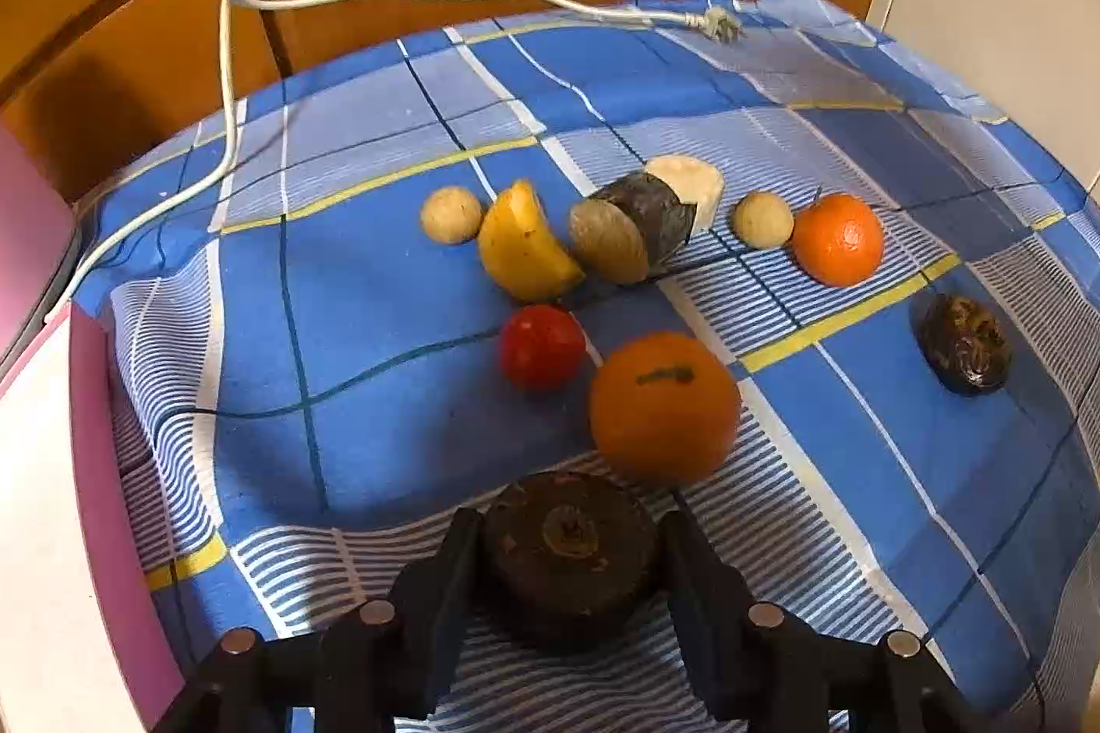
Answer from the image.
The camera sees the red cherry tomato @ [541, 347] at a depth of 132mm.
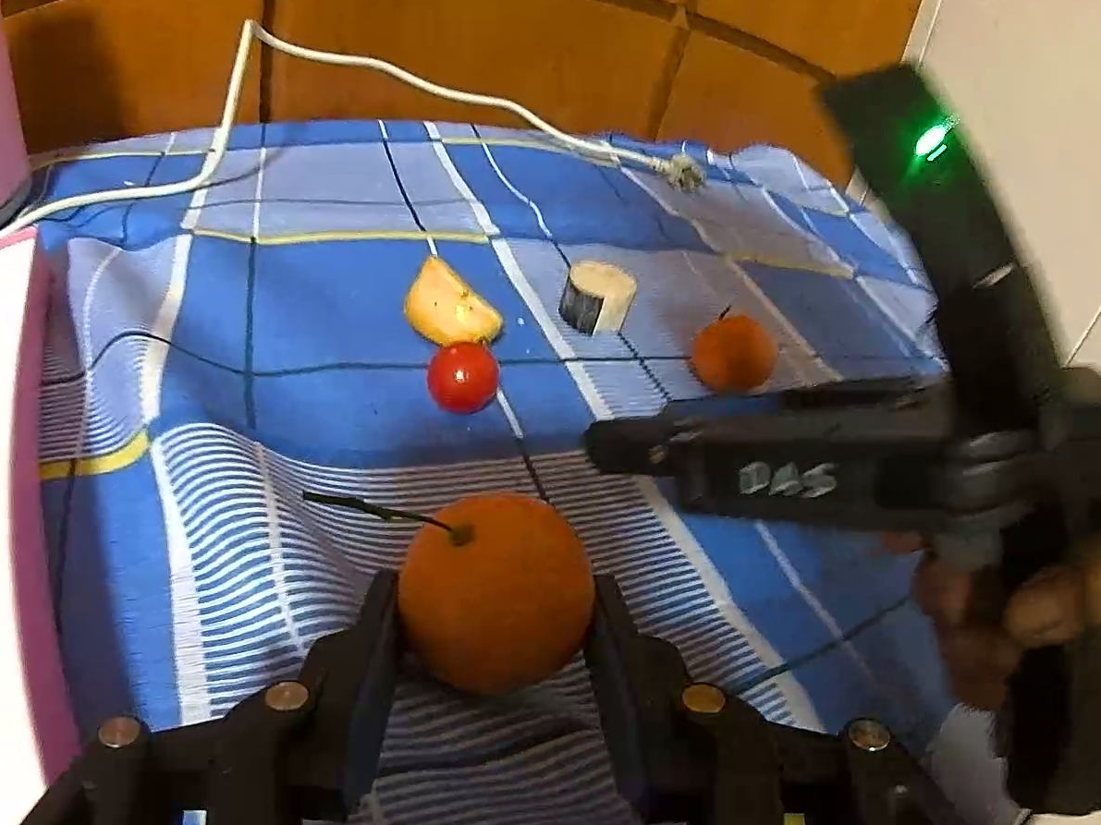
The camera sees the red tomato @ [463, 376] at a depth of 196mm.
